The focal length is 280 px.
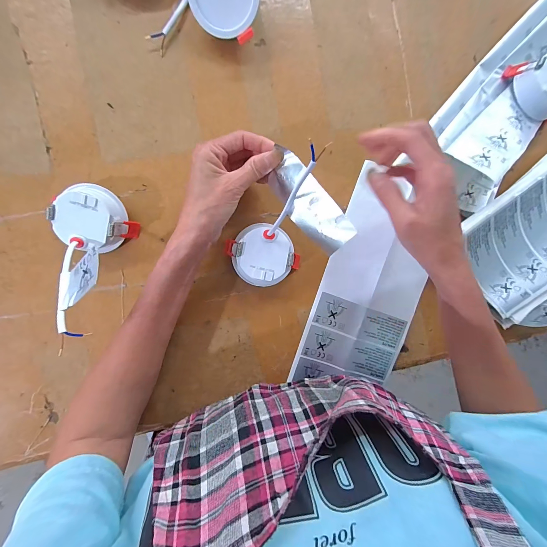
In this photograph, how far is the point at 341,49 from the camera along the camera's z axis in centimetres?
33.1

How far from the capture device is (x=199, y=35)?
1.006 feet

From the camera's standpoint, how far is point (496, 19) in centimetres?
35.1

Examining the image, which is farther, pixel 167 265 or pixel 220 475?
pixel 167 265

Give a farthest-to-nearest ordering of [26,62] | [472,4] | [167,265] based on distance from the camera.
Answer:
1. [472,4]
2. [26,62]
3. [167,265]

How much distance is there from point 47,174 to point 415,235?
37.8 cm

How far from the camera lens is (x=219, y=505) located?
16.8cm

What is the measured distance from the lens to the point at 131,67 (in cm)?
30.3

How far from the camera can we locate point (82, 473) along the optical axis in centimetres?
22.0

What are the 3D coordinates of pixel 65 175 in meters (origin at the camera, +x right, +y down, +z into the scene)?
(-0.228, -0.107, 0.302)

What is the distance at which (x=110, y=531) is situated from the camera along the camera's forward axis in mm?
192

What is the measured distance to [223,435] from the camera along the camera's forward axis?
21.1 centimetres

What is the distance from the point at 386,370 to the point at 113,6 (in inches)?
20.53

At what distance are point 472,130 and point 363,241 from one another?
7.06 inches

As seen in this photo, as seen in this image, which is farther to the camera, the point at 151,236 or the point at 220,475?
the point at 151,236

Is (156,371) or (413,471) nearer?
(413,471)

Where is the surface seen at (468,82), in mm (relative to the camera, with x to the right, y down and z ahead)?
(245, -241, 349)

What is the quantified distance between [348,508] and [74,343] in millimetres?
312

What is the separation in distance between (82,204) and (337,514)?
1.098 ft

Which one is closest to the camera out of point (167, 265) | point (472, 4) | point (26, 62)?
point (167, 265)

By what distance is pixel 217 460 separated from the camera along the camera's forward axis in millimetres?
194

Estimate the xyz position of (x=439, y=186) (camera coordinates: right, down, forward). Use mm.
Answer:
(133, -70, 221)

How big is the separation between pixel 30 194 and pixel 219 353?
0.270 m
